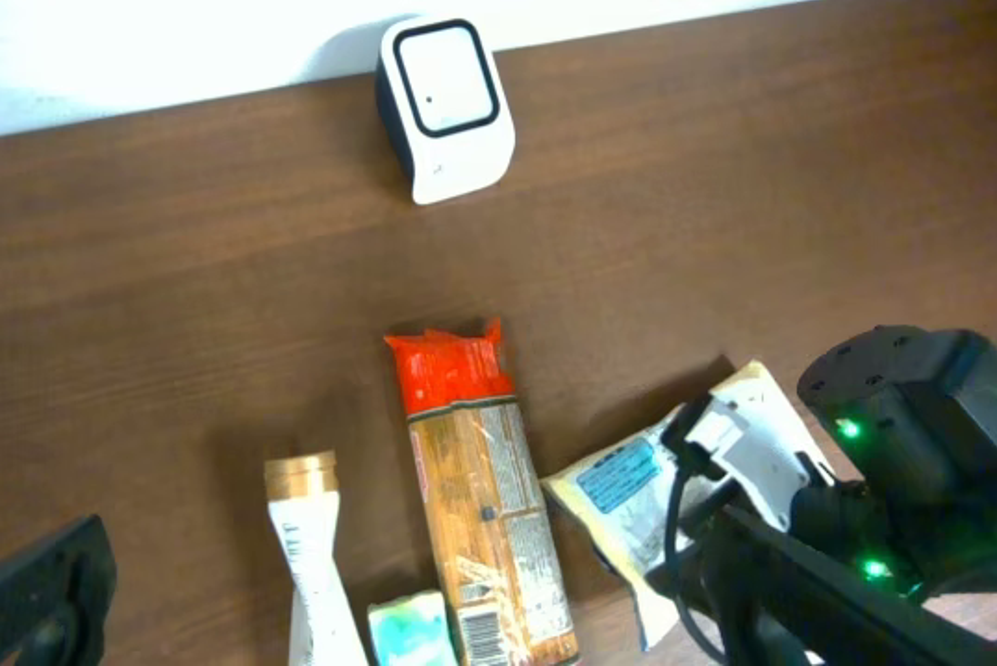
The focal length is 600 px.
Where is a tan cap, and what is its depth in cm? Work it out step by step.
Position in the image: (297, 477)
Edges: (265, 482), (334, 470)
Span in pixels = √((334 - 265)² + (482 - 470)²) = 70 px
Actual span ≈ 4.5 cm
Distance = focal length × actual span / span in pixels = 600 × 4.5 / 70 = 38.6 cm
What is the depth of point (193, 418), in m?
0.44
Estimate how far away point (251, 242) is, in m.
0.49
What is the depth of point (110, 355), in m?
0.45
